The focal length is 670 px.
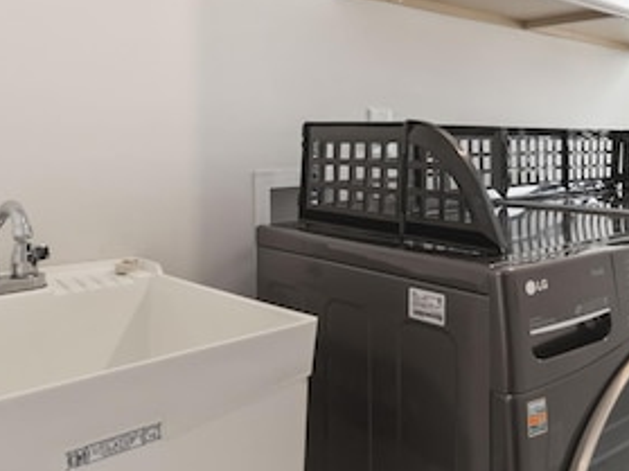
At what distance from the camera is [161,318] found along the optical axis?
3.97ft

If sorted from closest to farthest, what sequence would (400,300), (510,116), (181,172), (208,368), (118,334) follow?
(208,368), (400,300), (118,334), (181,172), (510,116)

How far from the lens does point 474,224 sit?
995 millimetres

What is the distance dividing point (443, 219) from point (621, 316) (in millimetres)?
318

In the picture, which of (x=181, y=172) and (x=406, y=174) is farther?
(x=181, y=172)

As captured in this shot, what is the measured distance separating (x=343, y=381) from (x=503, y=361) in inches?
15.5

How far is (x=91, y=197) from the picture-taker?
1.37 metres

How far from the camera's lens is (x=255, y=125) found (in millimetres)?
1553

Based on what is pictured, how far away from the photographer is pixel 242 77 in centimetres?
152

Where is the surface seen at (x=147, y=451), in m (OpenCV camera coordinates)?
(-0.17, 0.23, 0.81)

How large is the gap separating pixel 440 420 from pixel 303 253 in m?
0.44

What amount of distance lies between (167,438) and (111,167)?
28.0 inches

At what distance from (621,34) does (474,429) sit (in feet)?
5.99

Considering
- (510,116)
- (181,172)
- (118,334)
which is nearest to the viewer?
(118,334)

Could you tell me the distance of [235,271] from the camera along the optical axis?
156 cm

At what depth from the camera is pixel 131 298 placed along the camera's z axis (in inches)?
47.8

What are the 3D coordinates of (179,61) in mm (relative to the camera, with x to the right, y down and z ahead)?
(-265, -361, 1441)

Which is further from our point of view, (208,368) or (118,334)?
(118,334)

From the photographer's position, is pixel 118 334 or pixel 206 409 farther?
pixel 118 334

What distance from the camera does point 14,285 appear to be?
1146mm

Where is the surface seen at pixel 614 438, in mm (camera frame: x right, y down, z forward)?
(430, 295, 923)

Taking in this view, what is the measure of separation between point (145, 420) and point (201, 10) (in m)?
0.94

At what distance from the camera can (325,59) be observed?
64.4 inches
